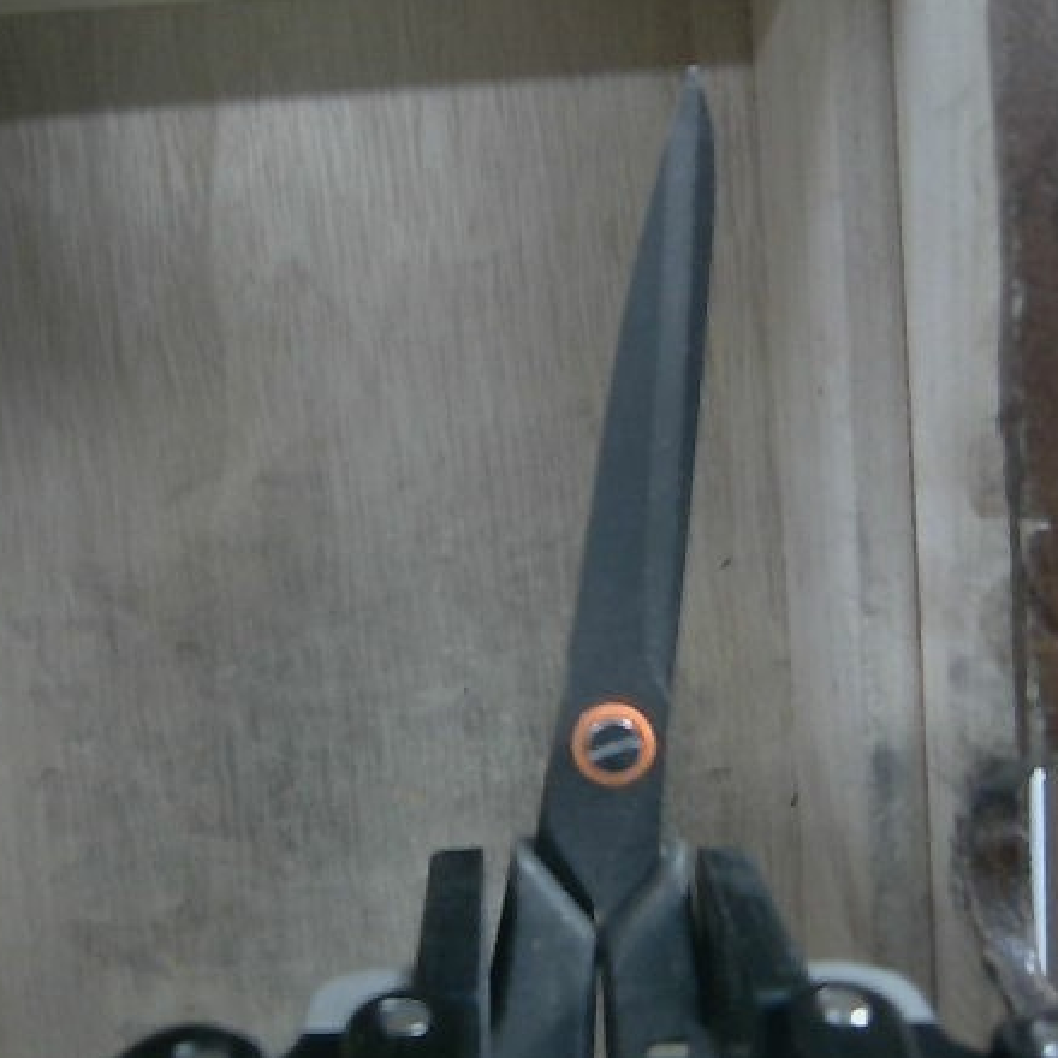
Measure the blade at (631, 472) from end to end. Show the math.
Real size ≈ 9.4 cm
Opposite edges: (592, 909), (659, 169)
Apparent size = √((659 - 592)² + (909 - 169)²) = 743 px
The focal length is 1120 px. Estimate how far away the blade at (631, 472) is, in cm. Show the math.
Distance = focal length × real size / apparent size = 1120 × 9.4 / 743 = 14.2 cm
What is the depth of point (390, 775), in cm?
21.2
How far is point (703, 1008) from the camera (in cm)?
14.0
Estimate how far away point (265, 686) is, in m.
0.21
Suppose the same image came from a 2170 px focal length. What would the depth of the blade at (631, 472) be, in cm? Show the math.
Distance = focal length × real size / apparent size = 2170 × 9.4 / 743 = 27.5 cm
